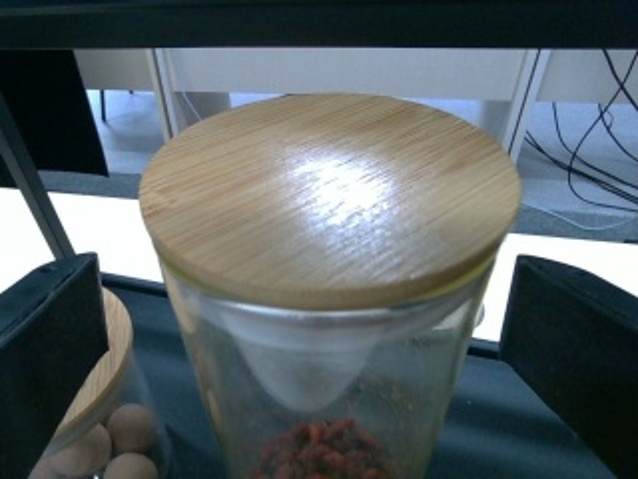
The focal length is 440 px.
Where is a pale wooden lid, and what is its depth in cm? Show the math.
Pixel: (329, 202)
Opposite edges: (140, 201), (519, 201)
Apparent size = 519 − 140 = 379 px
Real size ≈ 6.3 cm
Depth = focal length × real size / apparent size = 440 × 6.3 / 379 = 7.3 cm
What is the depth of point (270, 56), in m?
1.470
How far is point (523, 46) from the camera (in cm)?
13.8
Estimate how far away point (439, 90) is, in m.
1.379
